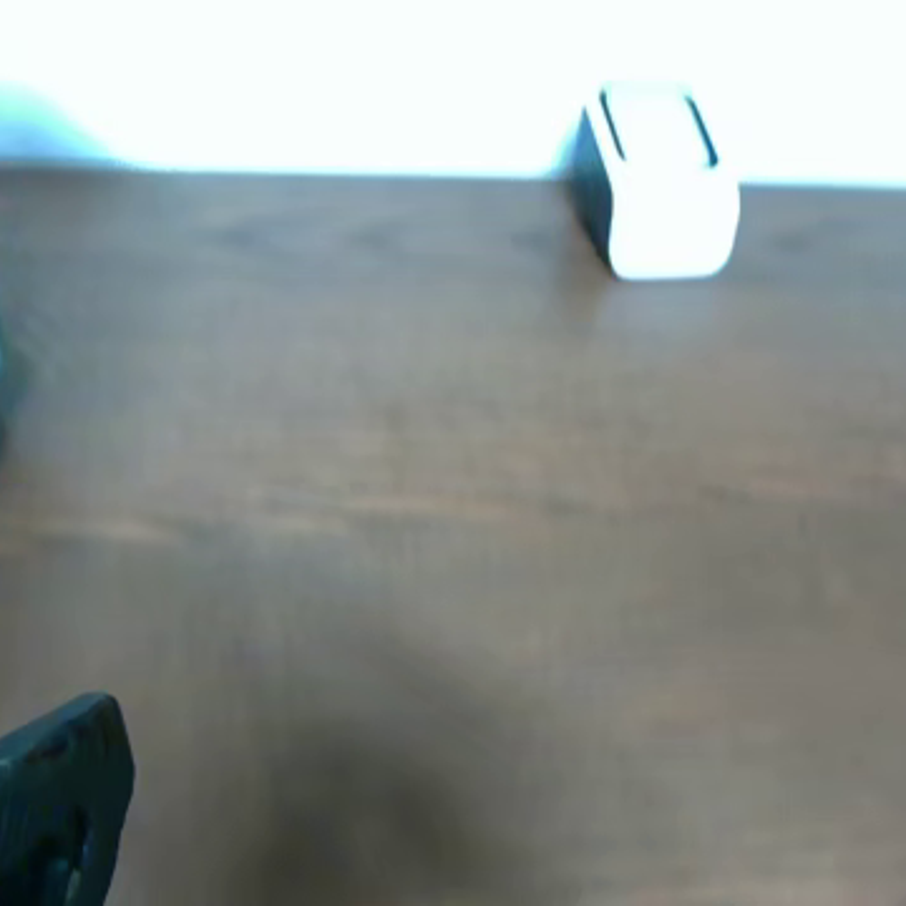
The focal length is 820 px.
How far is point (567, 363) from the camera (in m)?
0.477
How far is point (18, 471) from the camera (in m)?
0.374
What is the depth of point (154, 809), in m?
0.277
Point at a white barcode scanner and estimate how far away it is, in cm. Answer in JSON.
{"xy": [653, 179], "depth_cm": 51.4}
